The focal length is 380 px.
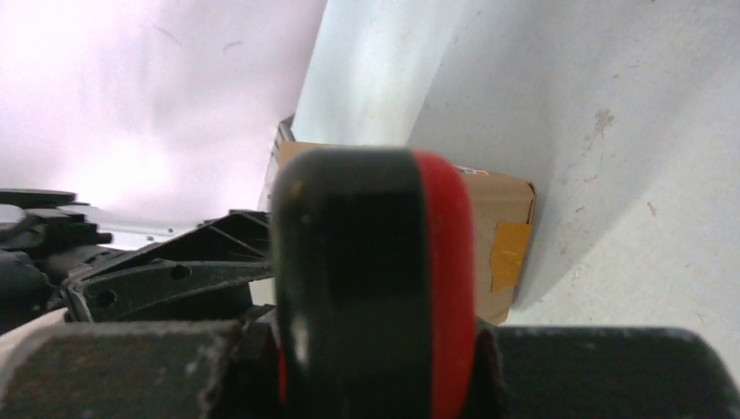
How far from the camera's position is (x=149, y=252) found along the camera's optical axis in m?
0.200

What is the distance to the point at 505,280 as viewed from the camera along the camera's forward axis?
24.5 cm

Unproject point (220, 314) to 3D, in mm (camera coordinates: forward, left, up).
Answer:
(244, 100, -68)

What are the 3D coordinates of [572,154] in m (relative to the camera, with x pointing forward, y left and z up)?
(0.227, -0.121, 0.034)

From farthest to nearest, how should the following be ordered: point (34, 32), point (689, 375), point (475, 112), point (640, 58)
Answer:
1. point (34, 32)
2. point (475, 112)
3. point (640, 58)
4. point (689, 375)

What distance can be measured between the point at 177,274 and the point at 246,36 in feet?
1.816

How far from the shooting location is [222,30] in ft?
2.001

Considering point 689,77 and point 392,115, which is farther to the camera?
point 392,115

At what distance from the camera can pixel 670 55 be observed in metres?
0.186

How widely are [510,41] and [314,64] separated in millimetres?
406

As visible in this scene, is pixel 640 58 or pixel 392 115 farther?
pixel 392 115

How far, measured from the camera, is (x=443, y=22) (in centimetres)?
33.9

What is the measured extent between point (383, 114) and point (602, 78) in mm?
239

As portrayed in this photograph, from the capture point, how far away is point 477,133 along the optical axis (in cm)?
29.5

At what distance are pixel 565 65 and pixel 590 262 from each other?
4.85 inches

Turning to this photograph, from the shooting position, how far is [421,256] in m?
0.045

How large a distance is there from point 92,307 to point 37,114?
0.610m

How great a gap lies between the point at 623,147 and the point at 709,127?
0.037 m

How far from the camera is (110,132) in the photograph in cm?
64.2

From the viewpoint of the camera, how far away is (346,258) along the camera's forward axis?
4.4 cm

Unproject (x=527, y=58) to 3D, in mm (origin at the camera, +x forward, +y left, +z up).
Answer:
(259, -107, 105)

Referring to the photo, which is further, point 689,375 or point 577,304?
point 577,304

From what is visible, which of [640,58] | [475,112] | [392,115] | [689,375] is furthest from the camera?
[392,115]
